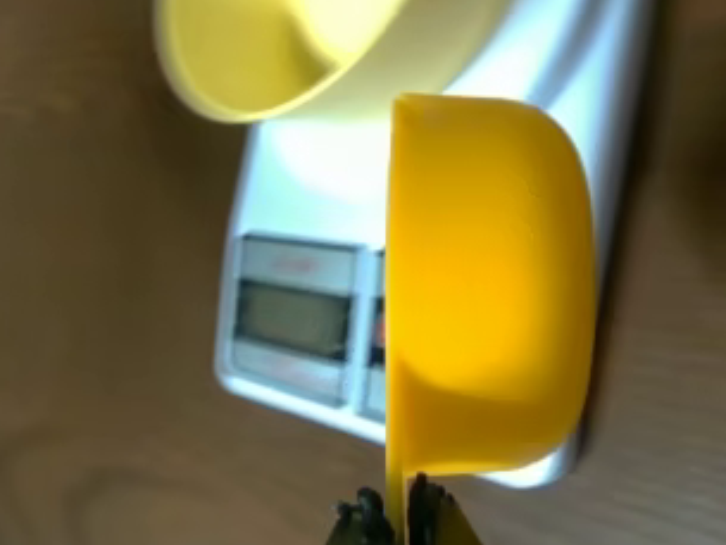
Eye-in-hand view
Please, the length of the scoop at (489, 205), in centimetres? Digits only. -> 5.1
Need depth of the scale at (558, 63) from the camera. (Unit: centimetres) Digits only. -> 21.2
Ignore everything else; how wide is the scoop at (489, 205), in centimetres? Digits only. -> 2.8
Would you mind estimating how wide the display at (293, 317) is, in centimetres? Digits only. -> 2.2
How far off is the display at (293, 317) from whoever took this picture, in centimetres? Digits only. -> 28.2
